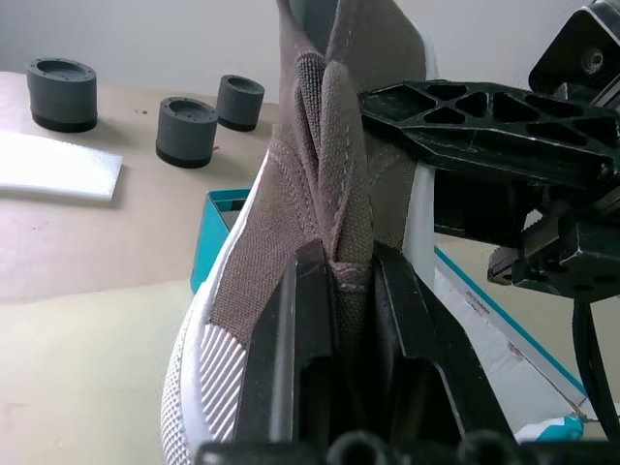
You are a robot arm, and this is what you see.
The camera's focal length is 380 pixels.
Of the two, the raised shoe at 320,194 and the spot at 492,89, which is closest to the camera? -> raised shoe at 320,194
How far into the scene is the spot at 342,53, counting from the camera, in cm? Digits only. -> 10.1
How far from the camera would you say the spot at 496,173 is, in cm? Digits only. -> 10.5
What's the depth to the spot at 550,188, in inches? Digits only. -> 4.3
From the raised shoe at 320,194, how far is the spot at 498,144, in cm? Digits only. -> 5.5
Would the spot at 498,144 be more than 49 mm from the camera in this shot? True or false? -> True.
